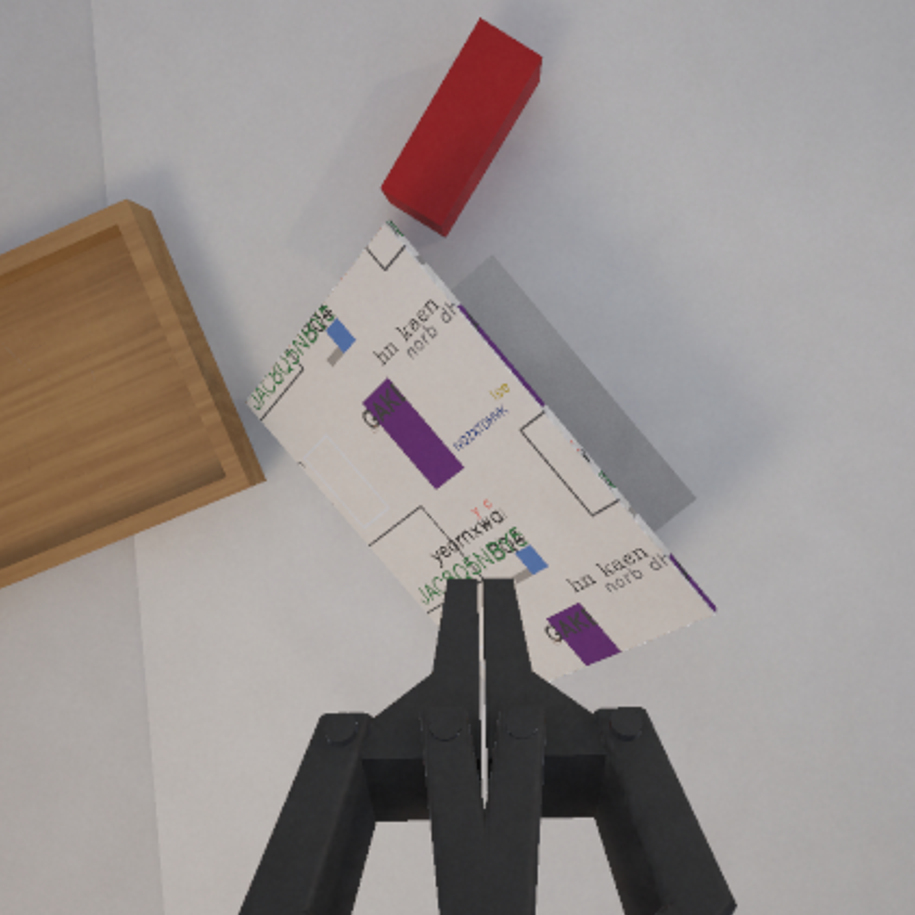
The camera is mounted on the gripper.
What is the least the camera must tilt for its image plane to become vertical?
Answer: 83 degrees
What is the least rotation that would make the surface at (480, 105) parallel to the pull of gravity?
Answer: 90 degrees
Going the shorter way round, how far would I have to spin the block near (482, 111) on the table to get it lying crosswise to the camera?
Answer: 58 degrees
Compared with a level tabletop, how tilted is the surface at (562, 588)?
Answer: 32 degrees
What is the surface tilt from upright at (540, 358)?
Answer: 90 degrees
